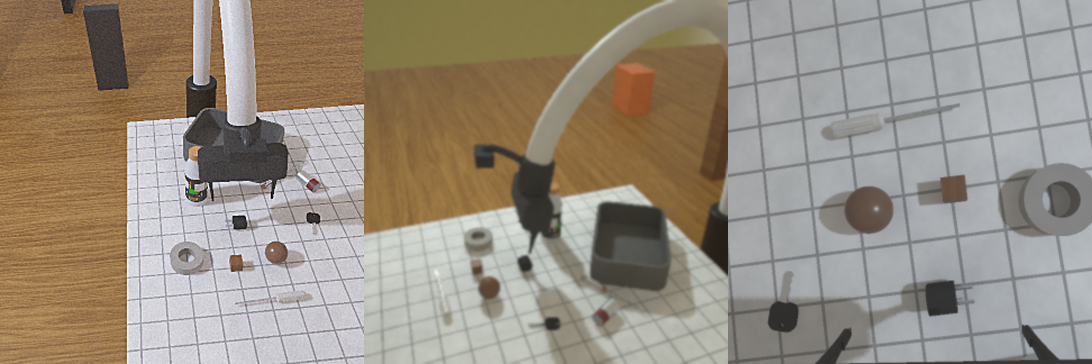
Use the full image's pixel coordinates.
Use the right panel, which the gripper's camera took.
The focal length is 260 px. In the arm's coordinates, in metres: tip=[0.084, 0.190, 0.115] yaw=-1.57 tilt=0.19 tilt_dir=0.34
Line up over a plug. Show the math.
Plug: at (943, 298)
Spot straight below the gripper: (940, 301)
Gap right in the image ~ 0.003 m
Gap up in the image ~ 0.003 m
Image right, in the arm's axes = (cos(yaw), sin(yaw)) = (cos(-1.57), sin(-1.57)) = (0.001, -1.000)
Image up, in the arm's axes = (-sin(yaw), cos(yaw)) = (1.000, 0.001)
Move = gap right * image right + gap up * image up = 0.003 * (0.001, -1.000) + 0.003 * (1.000, 0.001) = (0.003, -0.003) m
New position = tip + move = (0.084, 0.190) + (0.003, -0.003) = (0.087, 0.187) m
Distance to move = sqrt(0.003**2 + (-0.003)**2) = 0.004 m
Lined up before moving (within 0.02 m)? 0.004 < 0.02, so yes
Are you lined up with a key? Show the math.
Key: at (784, 309)
Spot straight below the gripper: (940, 301)
Gap right in the image ~ -0.152 m
Gap up in the image ~ -0.015 m
Image right, in the arm's axes = (cos(yaw), sin(yaw)) = (cos(-1.57), sin(-1.57)) = (0.001, -1.000)
Image up, in the arm's axes = (-sin(yaw), cos(yaw)) = (1.000, 0.001)
Move = gap right * image right + gap up * image up = -0.152 * (0.001, -1.000) + (-0.015) * (1.000, 0.001) = (-0.015, 0.152) m
New position = tip + move = (0.084, 0.190) + (-0.015, 0.152) = (0.069, 0.342) m
Distance to move = sqrt((-0.015)**2 + 0.152**2) = 0.153 m
Lined up (within 0.02 m)? 0.153 >= 0.02, so no
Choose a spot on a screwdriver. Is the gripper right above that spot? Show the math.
Screwdriver: at (875, 122)
Spot straight below the gripper: (940, 301)
Gap right in the image ~ -0.060 m
Gap up in the image ~ 0.162 m
Image right, in the arm's axes = (cos(yaw), sin(yaw)) = (cos(-1.57), sin(-1.57)) = (0.001, -1.000)
Image up, in the arm's axes = (-sin(yaw), cos(yaw)) = (1.000, 0.001)
Move = gap right * image right + gap up * image up = -0.060 * (0.001, -1.000) + 0.162 * (1.000, 0.001) = (0.162, 0.060) m
New position = tip + move = (0.084, 0.190) + (0.162, 0.060) = (0.246, 0.250) m
Distance to move = sqrt(0.162**2 + 0.060**2) = 0.173 m
Lined up (within 0.02 m)? 0.173 >= 0.02, so no
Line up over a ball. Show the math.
Ball: at (868, 209)
Spot straight below the gripper: (940, 301)
Gap right in the image ~ -0.056 m
Gap up in the image ~ 0.079 m
Image right, in the arm's axes = (cos(yaw), sin(yaw)) = (cos(-1.57), sin(-1.57)) = (0.001, -1.000)
Image up, in the arm's axes = (-sin(yaw), cos(yaw)) = (1.000, 0.001)
Move = gap right * image right + gap up * image up = -0.056 * (0.001, -1.000) + 0.079 * (1.000, 0.001) = (0.079, 0.056) m
New position = tip + move = (0.084, 0.190) + (0.079, 0.056) = (0.163, 0.246) m
Distance to move = sqrt(0.079**2 + 0.056**2) = 0.097 m
Lined up before moving (within 0.02 m)? 0.097 >= 0.02, so no
